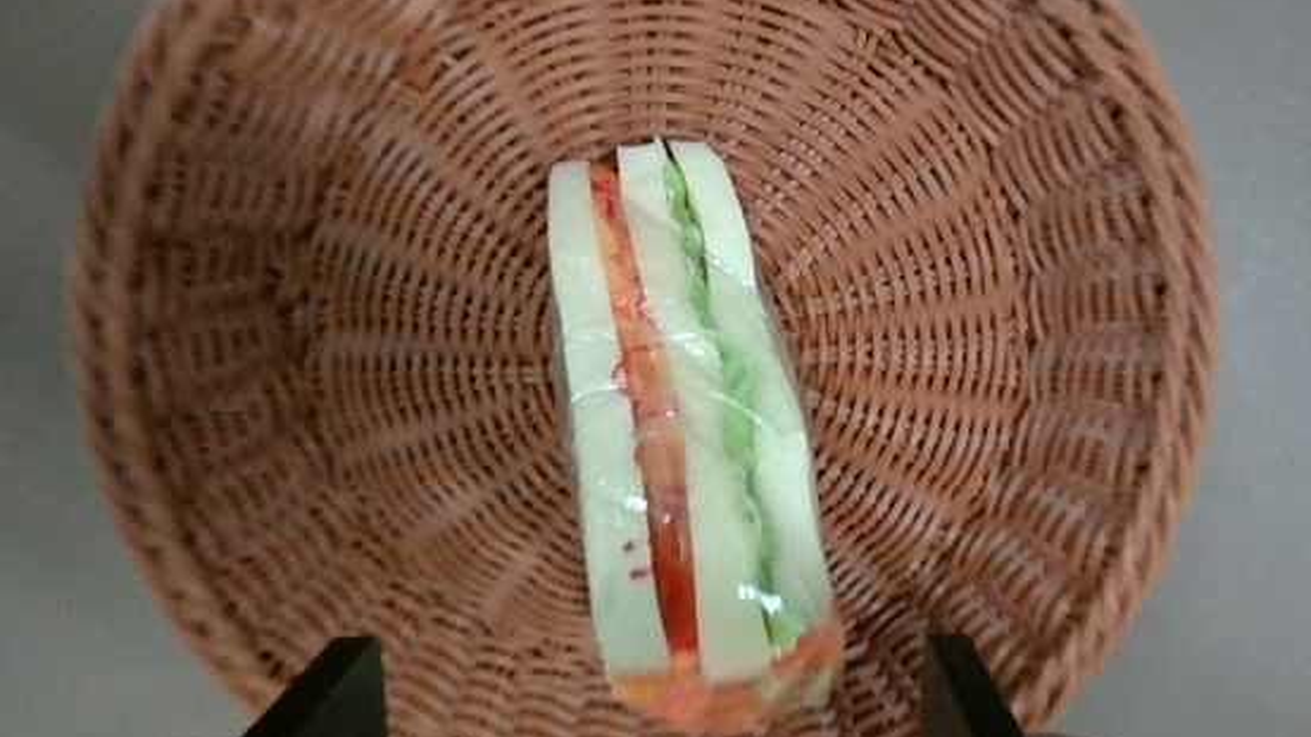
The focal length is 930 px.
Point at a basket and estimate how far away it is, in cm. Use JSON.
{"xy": [358, 238], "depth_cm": 27.2}
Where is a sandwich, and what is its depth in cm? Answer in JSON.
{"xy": [679, 476], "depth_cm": 18.4}
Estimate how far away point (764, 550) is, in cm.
18.3
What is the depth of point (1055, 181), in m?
0.257
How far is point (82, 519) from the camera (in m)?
0.299
